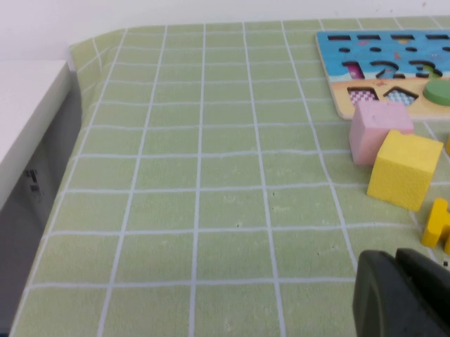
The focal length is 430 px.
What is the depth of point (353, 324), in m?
0.225
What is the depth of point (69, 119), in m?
0.599
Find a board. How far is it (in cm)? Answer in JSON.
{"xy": [369, 64], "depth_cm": 45.2}
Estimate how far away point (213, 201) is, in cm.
30.0
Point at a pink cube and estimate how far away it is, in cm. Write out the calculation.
Location: (375, 117)
Edges: (349, 132), (413, 132)
Size in the image = 413 - 349 = 64 px
Real size ≈ 5.1 cm
Depth = focal length × real size / size in the image = 430 × 5.1 / 64 = 34.3 cm
